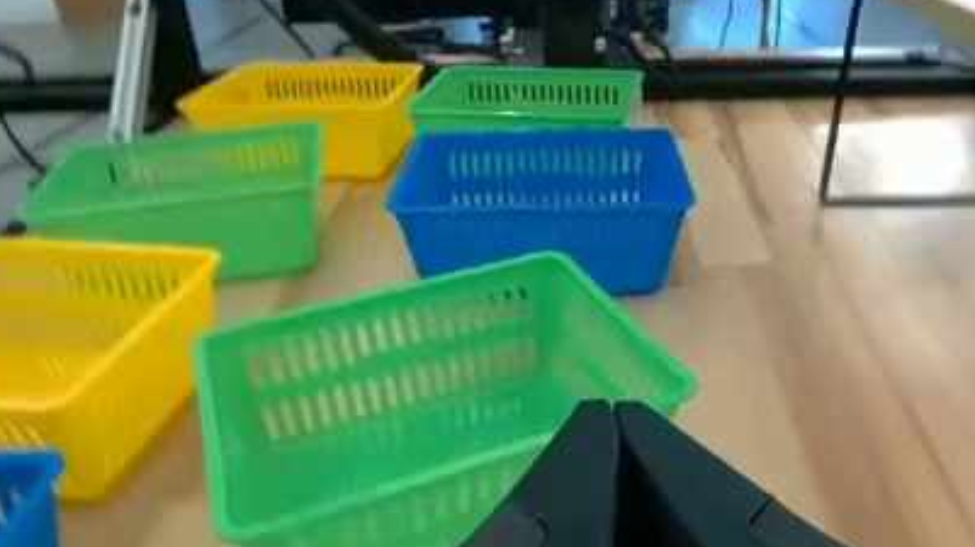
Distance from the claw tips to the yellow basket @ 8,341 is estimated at 38.6 cm.
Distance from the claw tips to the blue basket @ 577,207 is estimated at 28.4 cm.
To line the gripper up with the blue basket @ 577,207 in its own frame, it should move 0.4 cm right and 4.0 cm down.
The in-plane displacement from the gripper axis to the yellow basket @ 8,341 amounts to 27.3 cm left and 10.0 cm down.
